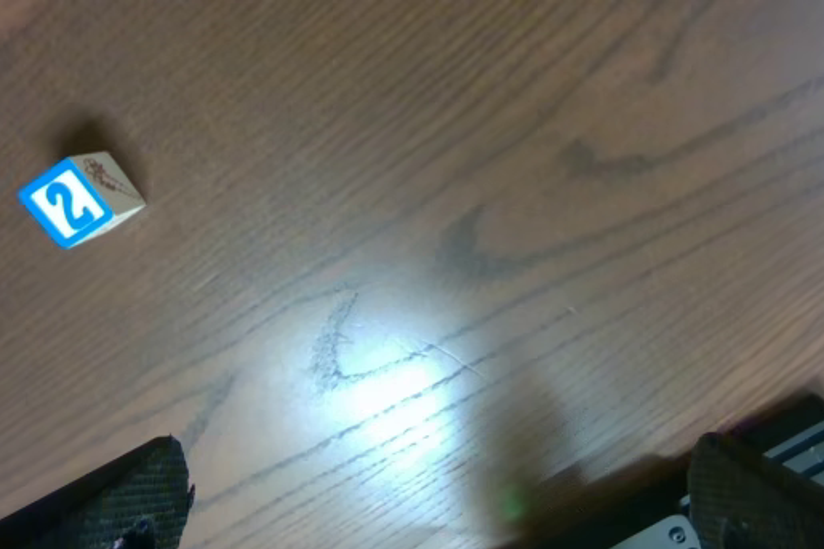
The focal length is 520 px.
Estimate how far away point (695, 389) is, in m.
0.299
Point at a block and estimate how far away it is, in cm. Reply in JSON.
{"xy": [80, 199], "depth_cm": 21.9}
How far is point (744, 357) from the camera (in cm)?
29.3
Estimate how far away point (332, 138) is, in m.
0.244
